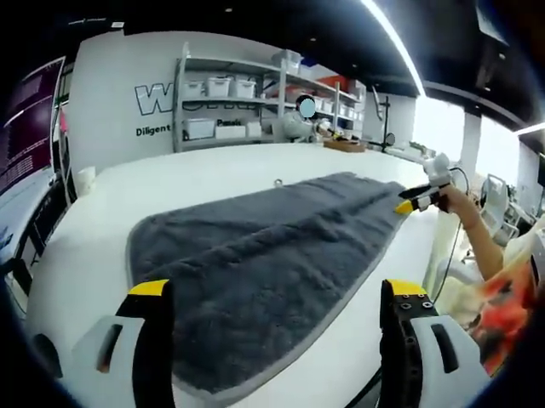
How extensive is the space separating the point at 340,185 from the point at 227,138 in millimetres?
2275

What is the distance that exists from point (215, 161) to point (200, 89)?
1.837 m

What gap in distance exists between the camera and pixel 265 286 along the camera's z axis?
17.9 centimetres

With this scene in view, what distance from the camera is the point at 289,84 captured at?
9.920 feet

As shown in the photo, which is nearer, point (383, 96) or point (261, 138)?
point (261, 138)

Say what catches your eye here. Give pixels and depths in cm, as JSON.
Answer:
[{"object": "table", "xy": [213, 166], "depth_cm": 64.6}]

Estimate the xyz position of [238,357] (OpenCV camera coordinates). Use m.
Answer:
(-0.030, 0.123, 0.104)

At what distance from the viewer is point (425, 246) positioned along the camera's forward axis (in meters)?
0.245

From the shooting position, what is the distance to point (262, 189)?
442 millimetres

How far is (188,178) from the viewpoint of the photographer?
1.631 feet

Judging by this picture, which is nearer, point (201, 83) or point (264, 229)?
point (264, 229)

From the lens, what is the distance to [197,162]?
0.697 meters

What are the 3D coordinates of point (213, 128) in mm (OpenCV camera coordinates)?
(-865, -1043, 2245)

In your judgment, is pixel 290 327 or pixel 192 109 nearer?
pixel 290 327

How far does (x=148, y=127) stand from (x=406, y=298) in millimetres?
2865

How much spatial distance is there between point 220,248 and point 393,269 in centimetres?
24.1

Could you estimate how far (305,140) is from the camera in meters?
1.728

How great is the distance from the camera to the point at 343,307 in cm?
15.7
